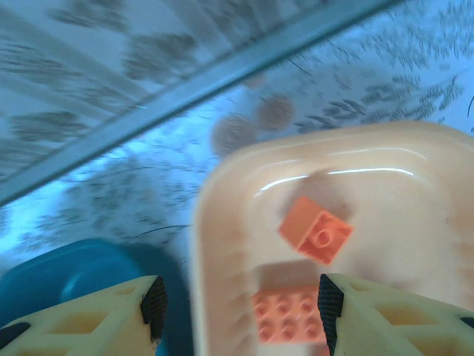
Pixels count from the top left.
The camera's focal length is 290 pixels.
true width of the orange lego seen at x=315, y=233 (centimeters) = 4
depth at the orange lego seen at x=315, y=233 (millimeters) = 187
